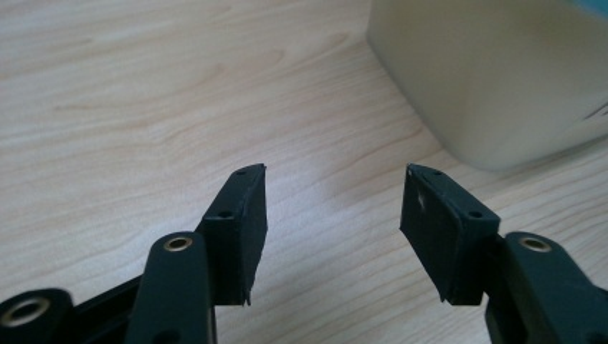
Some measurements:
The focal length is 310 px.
Tell me the distance from the camera to pixel (541, 145). In mm, please. Reply in plain English. -> It's roughly 154 millimetres from the lens.
Give me the depth of pixel (412, 310). In mm, please. Reply in plain English. -> Around 131 millimetres.
Need depth of pixel (420, 118) from the camera. In mm, please. Reply in plain English. -> Looks like 186 millimetres.
How far into the scene is pixel (101, 30), counting from the camera? In mm, please. Reply in plain English. -> That's 216 millimetres.
How far do you reckon pixel (577, 58) is from pixel (165, 159)? In mm, please. Reply in plain English. -> Approximately 181 millimetres.
Tell me the distance from the camera to pixel (313, 268). In mm, please. Reply in plain English. -> About 139 millimetres from the camera.
